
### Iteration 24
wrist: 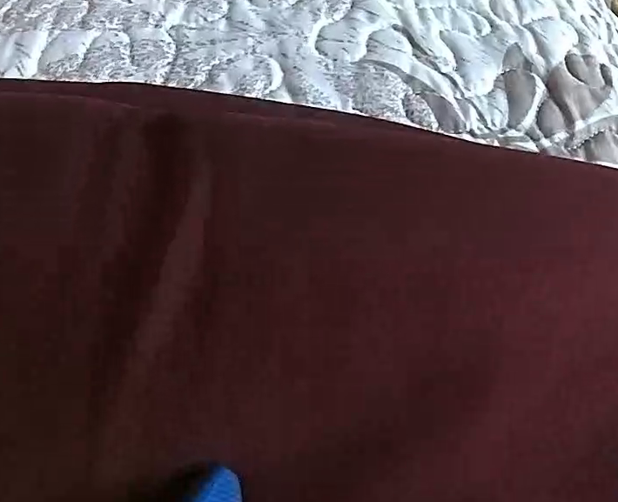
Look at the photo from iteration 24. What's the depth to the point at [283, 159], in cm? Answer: 14.4 cm

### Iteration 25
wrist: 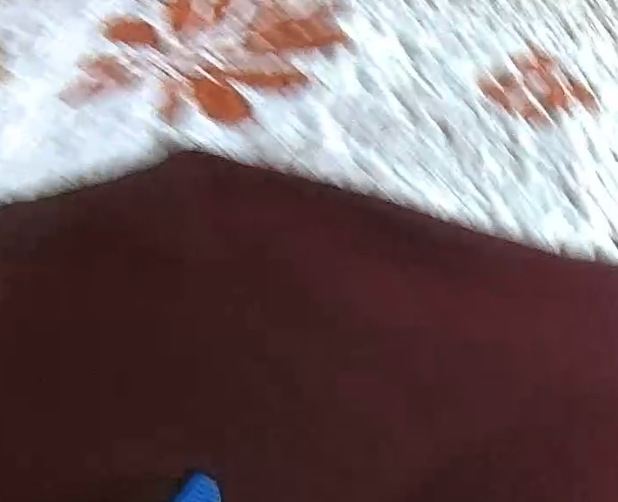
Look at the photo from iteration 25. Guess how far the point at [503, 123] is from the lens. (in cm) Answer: 26.8 cm

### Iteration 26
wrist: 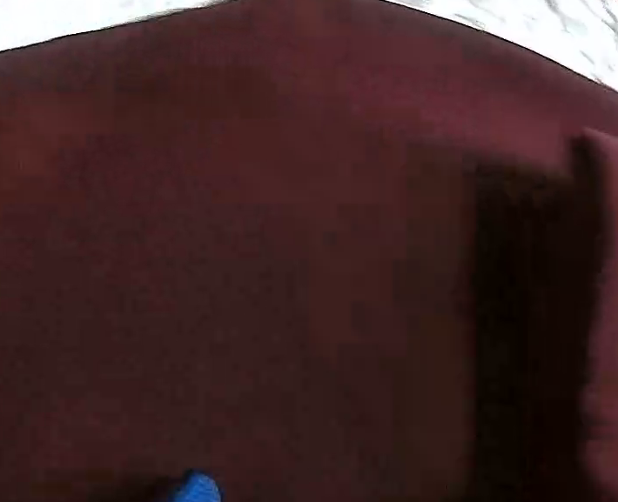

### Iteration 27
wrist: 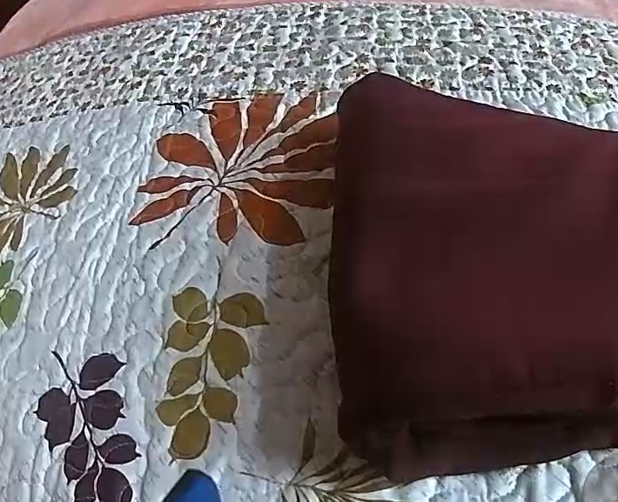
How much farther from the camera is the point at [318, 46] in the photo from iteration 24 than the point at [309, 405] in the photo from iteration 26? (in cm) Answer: 4.8 cm
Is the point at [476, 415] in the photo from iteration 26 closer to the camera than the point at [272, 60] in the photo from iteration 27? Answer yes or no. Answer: Yes
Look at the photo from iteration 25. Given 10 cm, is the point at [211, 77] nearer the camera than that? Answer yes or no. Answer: No
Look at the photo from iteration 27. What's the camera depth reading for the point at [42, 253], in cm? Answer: 34.1 cm
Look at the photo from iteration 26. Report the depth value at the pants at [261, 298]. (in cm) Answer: 14.6 cm
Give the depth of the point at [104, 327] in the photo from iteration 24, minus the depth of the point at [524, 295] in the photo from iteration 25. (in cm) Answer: -7.8 cm
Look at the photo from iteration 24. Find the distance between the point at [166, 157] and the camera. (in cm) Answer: 14.1 cm
